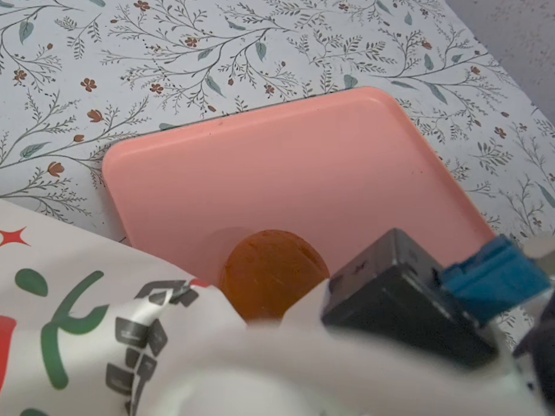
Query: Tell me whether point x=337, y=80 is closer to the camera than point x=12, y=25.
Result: No.
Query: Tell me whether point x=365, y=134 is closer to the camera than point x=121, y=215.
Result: No.
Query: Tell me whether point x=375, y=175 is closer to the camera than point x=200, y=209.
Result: No.
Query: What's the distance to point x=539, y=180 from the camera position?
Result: I'd estimate 0.640 m.
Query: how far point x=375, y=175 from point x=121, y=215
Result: Somewhere around 0.295 m.
